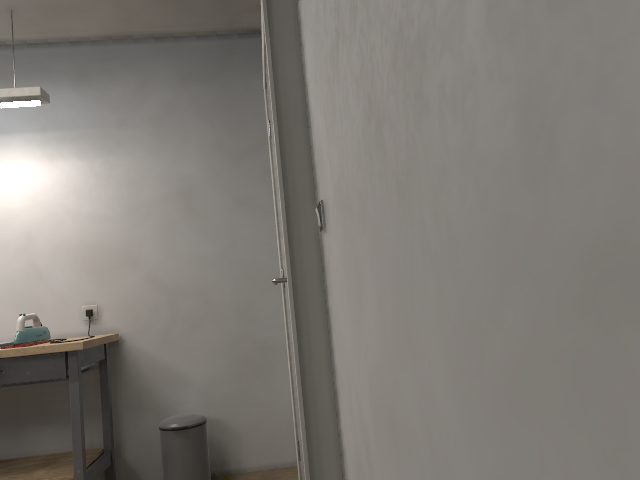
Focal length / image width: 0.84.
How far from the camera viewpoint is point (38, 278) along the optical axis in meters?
3.074

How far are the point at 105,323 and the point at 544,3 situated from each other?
312.6 cm

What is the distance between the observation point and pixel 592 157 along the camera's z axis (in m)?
0.301

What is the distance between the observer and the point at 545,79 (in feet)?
1.122

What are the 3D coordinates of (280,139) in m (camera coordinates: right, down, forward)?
(-0.134, -0.340, 1.833)

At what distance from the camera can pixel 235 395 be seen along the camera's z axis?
3104mm

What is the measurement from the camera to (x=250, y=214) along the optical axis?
3.224 meters

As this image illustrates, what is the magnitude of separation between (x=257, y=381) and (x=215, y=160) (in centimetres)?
132.4

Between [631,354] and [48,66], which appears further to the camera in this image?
[48,66]

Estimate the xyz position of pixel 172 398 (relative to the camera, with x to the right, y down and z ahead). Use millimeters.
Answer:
(-837, 899, 3070)

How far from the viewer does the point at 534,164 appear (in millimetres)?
365

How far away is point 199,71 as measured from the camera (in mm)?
3290

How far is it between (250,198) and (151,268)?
2.309 feet

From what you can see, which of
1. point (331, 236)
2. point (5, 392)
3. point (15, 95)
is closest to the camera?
point (331, 236)

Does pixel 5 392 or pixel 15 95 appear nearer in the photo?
pixel 15 95

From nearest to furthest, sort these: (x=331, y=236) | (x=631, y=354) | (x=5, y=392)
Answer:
(x=631, y=354), (x=331, y=236), (x=5, y=392)

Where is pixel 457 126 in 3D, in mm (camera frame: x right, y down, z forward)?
(126, -104, 497)

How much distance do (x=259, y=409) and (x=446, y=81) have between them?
2865mm

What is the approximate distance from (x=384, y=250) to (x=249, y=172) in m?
2.497

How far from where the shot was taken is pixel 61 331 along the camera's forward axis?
3.054 m

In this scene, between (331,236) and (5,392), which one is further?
(5,392)

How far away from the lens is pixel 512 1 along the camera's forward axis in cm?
37.5

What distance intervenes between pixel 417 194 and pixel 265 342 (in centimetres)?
262.8
